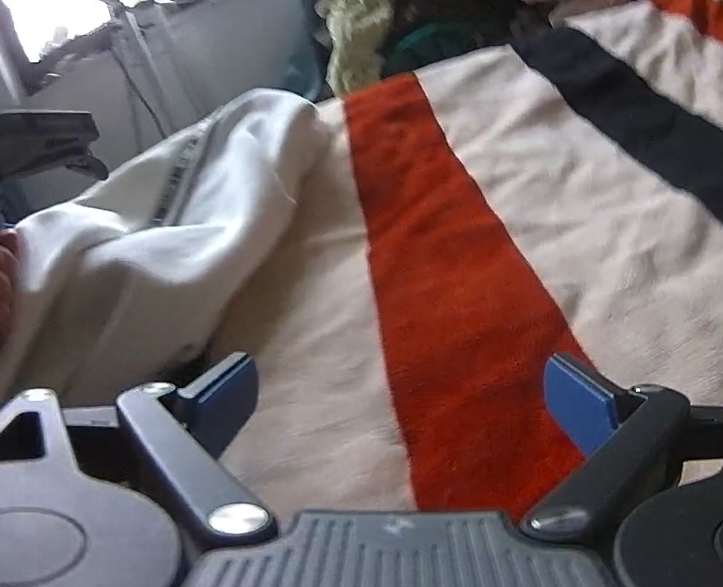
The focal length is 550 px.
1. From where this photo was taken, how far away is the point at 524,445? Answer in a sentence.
The z-distance from the camera to the point at 524,445 is 20.5 cm.
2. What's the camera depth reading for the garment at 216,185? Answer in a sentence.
The camera depth at the garment at 216,185 is 47.8 cm.
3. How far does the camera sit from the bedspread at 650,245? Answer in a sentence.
In this image, the depth of the bedspread at 650,245 is roughly 26.9 cm.
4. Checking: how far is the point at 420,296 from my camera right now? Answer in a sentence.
The distance between the lens and the point at 420,296 is 30.9 cm.
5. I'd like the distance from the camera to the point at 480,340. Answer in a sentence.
From the viewpoint of this photo, the point at 480,340 is 26.2 cm away.
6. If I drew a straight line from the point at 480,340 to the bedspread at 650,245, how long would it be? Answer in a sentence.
In the real scene, the point at 480,340 and the bedspread at 650,245 are separated by 11.0 cm, point to point.
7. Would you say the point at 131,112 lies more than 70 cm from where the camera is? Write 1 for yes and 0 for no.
1
